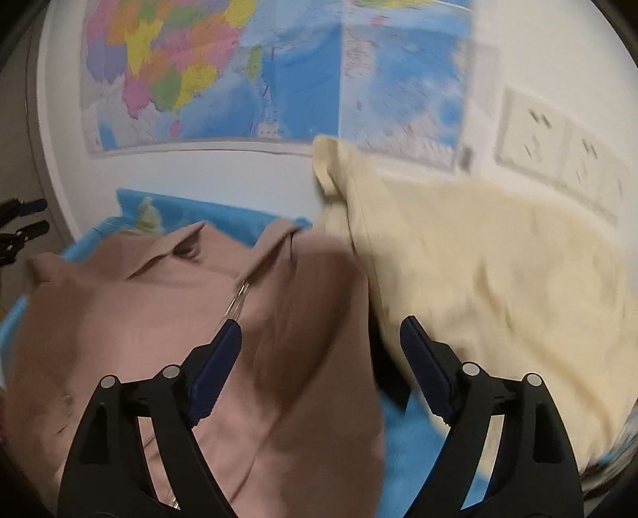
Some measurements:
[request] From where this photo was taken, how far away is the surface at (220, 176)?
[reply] about 0.337 meters
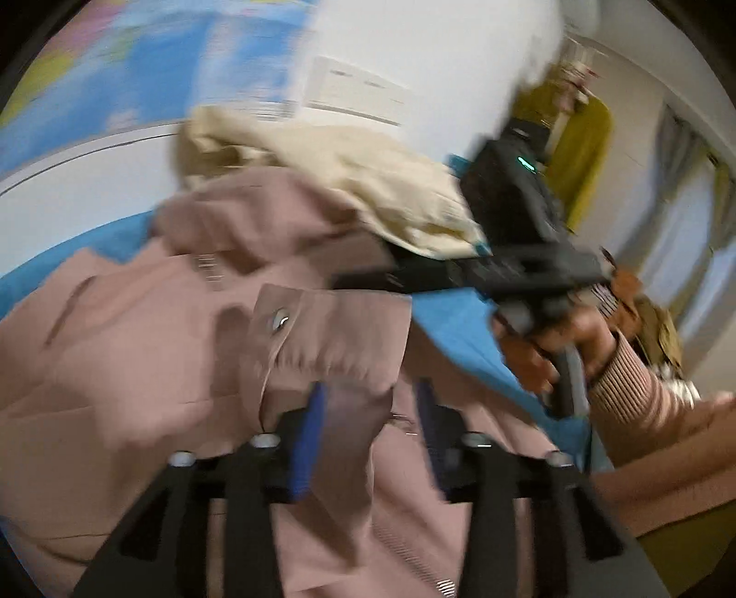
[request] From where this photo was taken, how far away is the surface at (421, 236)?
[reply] about 0.315 meters
